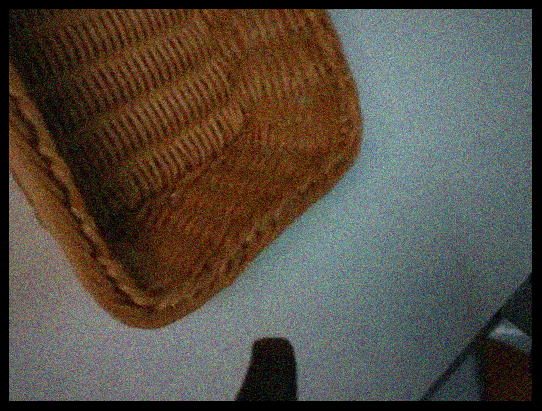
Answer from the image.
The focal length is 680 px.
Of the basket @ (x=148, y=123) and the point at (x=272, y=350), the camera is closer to the point at (x=272, y=350).
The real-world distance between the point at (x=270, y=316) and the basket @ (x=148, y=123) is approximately 13 cm.
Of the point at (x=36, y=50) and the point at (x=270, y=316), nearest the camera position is the point at (x=36, y=50).
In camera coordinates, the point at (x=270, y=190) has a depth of 34 cm.
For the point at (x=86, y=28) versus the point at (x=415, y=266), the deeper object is the point at (x=415, y=266).
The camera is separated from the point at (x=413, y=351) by 48 cm.
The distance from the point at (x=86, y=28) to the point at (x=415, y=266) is 29 cm.
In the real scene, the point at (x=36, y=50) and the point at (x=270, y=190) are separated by 13 cm, point to point.
